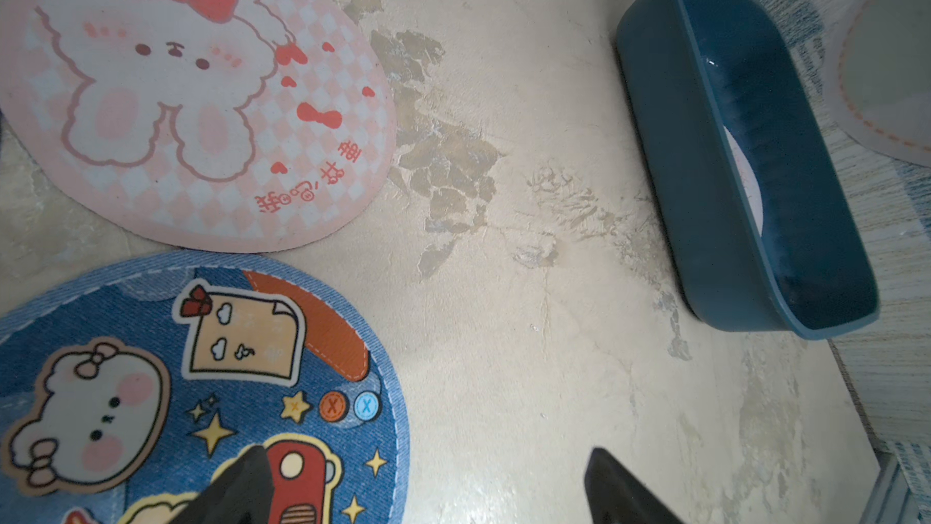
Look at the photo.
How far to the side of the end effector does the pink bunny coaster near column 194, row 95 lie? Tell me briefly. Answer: Roughly 0.120 meters left for the pink bunny coaster near column 194, row 95.
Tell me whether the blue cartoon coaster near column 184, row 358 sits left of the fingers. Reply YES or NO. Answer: YES
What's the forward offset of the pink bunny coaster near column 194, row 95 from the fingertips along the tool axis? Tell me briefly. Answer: Approximately 0.126 meters.
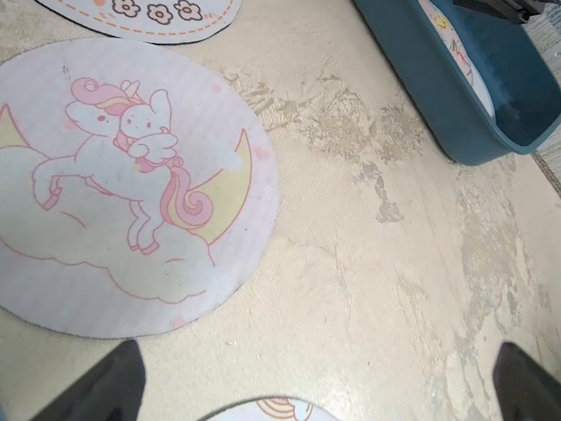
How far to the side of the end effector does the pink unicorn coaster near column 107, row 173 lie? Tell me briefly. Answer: Roughly 0.126 meters left for the pink unicorn coaster near column 107, row 173.
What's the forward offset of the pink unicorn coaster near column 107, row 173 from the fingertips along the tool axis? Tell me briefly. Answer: Approximately 0.113 meters.
